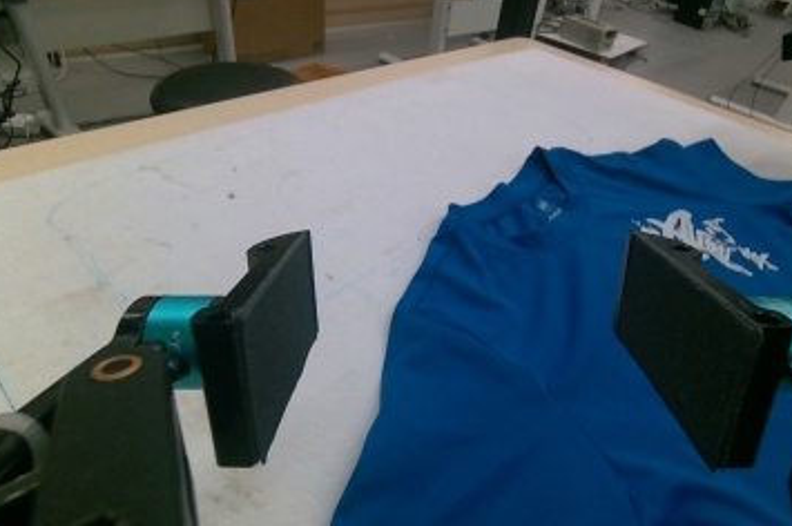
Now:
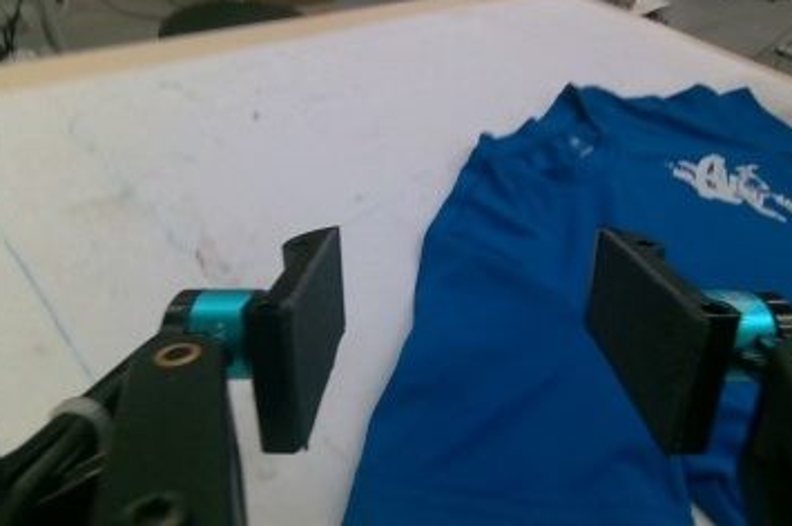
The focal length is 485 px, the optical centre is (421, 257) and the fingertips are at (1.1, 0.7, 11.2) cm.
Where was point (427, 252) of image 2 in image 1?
[394, 332]
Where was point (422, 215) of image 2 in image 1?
[391, 291]
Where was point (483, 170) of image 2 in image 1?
[451, 241]
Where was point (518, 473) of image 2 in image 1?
out of view
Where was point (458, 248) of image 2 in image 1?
[425, 327]
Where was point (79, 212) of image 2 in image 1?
[52, 309]
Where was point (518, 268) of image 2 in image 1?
[484, 346]
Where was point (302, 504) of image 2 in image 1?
out of view
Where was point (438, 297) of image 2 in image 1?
[405, 380]
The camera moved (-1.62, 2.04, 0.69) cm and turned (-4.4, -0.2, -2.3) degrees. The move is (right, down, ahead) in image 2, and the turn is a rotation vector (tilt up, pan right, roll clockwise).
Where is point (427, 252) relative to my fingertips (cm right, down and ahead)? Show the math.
Same point in image 1: (394, 332)
Lens distortion: small
With the camera's turn undone = (394, 332) rotated by (4.4, 0.2, 2.3) degrees = (394, 293)
Parallax in y = 293 - 252 = 41 px
Pixels from centre = 293 - 257 = 36 px
Depth = (focal length * move down - pixels from centre * move ahead) / parallax = (485 * 2.04 - 36 * 0.69) / 41 = (989.4 - 24.84) / 41 = 964.56 / 41 = 23.5 cm
Right of the camera = (x - centre x) * depth / focal length = (427 - 421) * 23.5 / 485 = 0.3 cm
Down from the camera = (y - centre y) * depth / focal length = (252 - 257) * 23.5 / 485 = -0.2 cm
From the fingertips = (right, down, depth) - fingertips = (0.3, -0.2, 23.5) - (1.1, 0.7, 11.2) = (-0.8, -0.9, 12.3) cm
Between the fingers? no
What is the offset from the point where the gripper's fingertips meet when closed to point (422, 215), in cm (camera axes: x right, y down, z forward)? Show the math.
Same point in image 1: (391, 291)
Lens distortion: small
With the camera's turn undone = (391, 291) rotated by (4.4, 0.2, 2.3) degrees = (392, 253)
Parallax in y = 253 - 215 = 38 px
Pixels from centre = 253 - 257 = -4 px
Depth = (focal length * move down - pixels from centre * move ahead) / parallax = (485 * 2.04 - (-4) * 0.69) / 38 = (989.4 - (-2.76)) / 38 = 992.16 / 38 = 26.1 cm
Right of the camera = (x - centre x) * depth / focal length = (422 - 421) * 26.1 / 485 = 0.1 cm
Down from the camera = (y - centre y) * depth / focal length = (215 - 257) * 26.1 / 485 = -2.3 cm
From the fingertips = (right, down, depth) - fingertips = (0.1, -2.3, 26.1) - (1.1, 0.7, 11.2) = (-1.0, -3.0, 14.9) cm
Between the fingers? no
